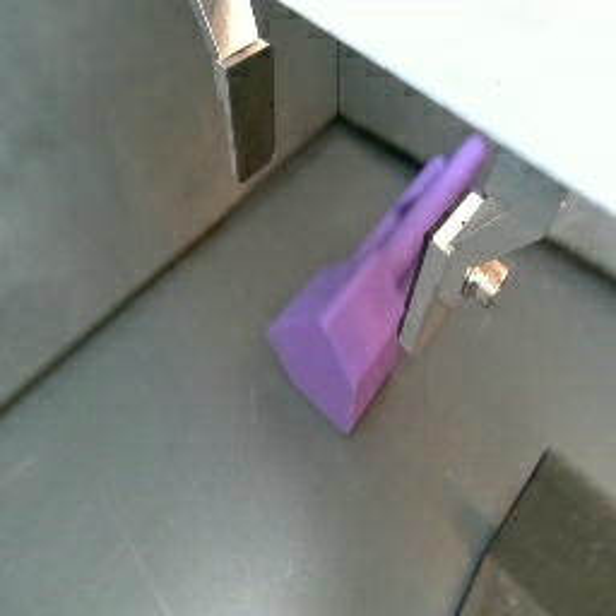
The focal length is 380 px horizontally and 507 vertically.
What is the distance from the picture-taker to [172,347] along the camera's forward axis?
0.216 m

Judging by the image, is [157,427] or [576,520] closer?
[576,520]

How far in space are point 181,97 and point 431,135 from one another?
17.1 cm

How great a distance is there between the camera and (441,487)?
0.172m

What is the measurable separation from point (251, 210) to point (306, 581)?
18.1 cm

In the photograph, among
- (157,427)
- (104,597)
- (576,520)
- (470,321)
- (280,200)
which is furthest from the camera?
(280,200)

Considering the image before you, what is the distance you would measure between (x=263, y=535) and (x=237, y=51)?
5.81 inches

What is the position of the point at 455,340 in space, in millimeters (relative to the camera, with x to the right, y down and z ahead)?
(86, 13, 209)

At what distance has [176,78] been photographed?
23.7 cm

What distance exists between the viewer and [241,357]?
0.691 ft

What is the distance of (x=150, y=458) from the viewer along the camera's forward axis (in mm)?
186

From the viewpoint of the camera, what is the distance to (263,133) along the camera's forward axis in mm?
154

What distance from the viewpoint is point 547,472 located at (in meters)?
0.139

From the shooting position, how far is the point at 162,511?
0.174 m

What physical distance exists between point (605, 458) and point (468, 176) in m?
0.126

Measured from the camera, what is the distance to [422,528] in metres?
0.165

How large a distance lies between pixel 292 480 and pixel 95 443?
102 mm

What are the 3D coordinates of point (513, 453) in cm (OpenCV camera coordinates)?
(10.1, 5.1, 17.8)

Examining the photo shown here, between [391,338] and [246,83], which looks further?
[391,338]

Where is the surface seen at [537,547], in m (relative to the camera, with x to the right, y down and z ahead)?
(0.090, 0.068, 0.142)

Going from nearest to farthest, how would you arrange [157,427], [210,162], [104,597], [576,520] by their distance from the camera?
[576,520] < [104,597] < [157,427] < [210,162]

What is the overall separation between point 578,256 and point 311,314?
17.4 centimetres

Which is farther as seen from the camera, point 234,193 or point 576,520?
point 234,193
